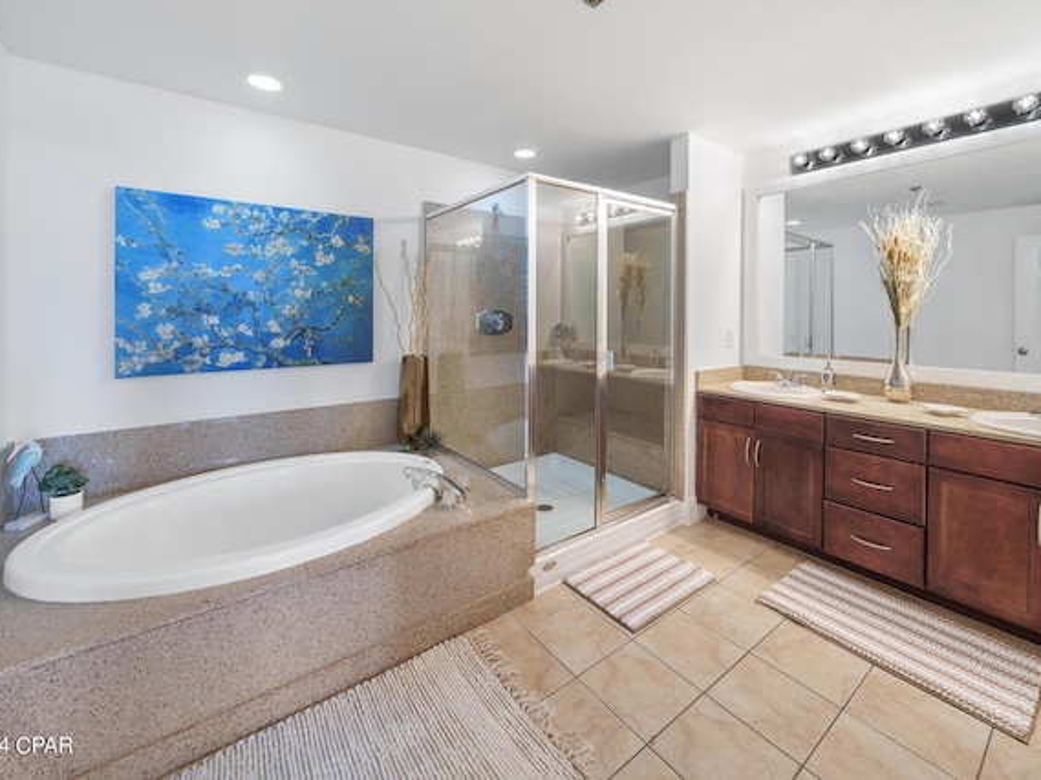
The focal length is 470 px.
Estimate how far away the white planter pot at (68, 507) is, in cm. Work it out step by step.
Endpoints: (47, 509), (84, 503)
Real size: about 14.7 cm
Size in the image = sqrt((84 - 47)^2 + (509 - 503)^2) = 37 px
Depth = focal length * real size / size in the image = 470 * 14.7 / 37 = 186.7 cm
